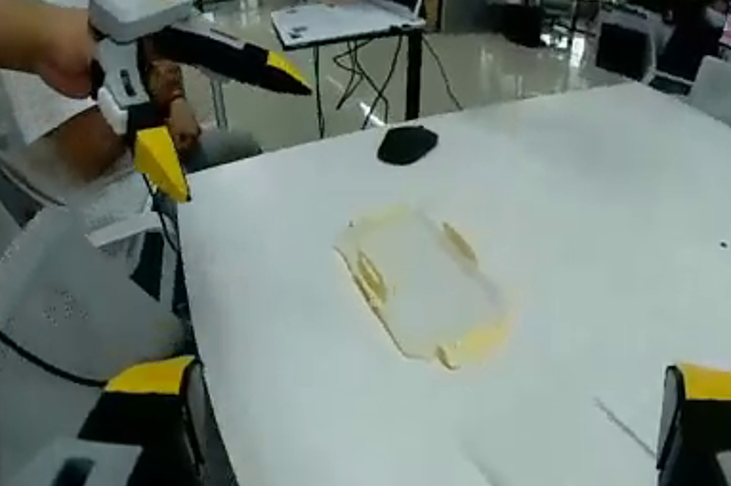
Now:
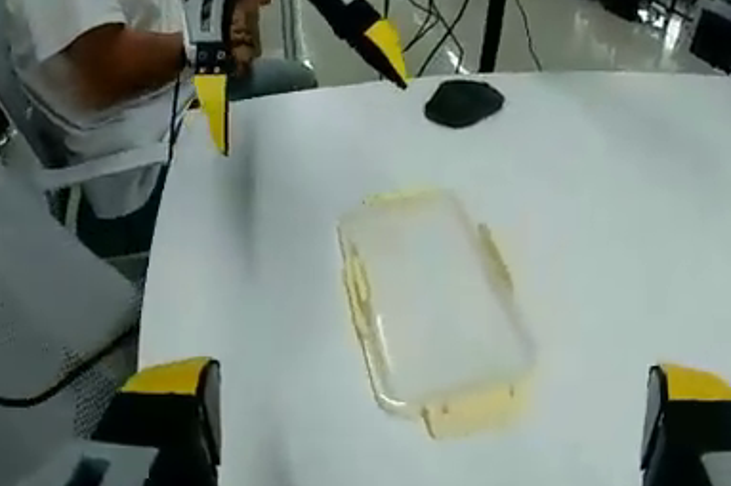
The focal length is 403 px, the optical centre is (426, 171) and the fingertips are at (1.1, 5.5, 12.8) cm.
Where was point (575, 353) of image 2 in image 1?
[538, 298]
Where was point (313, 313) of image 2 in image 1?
[333, 303]
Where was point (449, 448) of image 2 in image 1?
[462, 374]
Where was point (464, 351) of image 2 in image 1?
[454, 308]
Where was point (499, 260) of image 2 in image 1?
[463, 244]
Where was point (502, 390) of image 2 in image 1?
[491, 328]
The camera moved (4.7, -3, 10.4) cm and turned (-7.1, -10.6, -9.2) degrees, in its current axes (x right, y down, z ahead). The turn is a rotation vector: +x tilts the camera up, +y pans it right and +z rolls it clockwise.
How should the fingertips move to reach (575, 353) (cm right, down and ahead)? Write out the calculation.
In image 1: (538, 298)
Lens distortion: too large to triangulate
Depth by eye ~ 24.5 cm
Right of the camera ~ 10.3 cm
Down from the camera ~ 12.6 cm
Offset = (right, down, depth) - fingertips = (10.3, 12.6, 24.5) - (1.1, 5.5, 12.8) = (9.2, 7.1, 11.7) cm
Would closing now pinch that exact spot? no
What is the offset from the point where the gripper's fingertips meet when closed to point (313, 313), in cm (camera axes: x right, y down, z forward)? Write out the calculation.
In image 1: (333, 303)
Lens distortion: small
With the camera's turn undone = (333, 303) rotated by (7.1, 10.6, 9.2) degrees = (396, 237)
Disparity in x = 396 - 313 = 83 px
Pixels from centre = 396 - 426 = -30 px
Depth = (focal length * move right - pixels from centre * move ahead) / disparity = (403 * 4.7 - (-30) * 10.4) / 83 = (1894.1 - (-312)) / 83 = 2206.1 / 83 = 26.6 cm
Right of the camera ~ -7.9 cm
Down from the camera ~ 10.0 cm
Offset = (right, down, depth) - fingertips = (-7.9, 10.0, 26.6) - (1.1, 5.5, 12.8) = (-9.0, 4.5, 13.8) cm
Would closing now pinch that exact spot? no
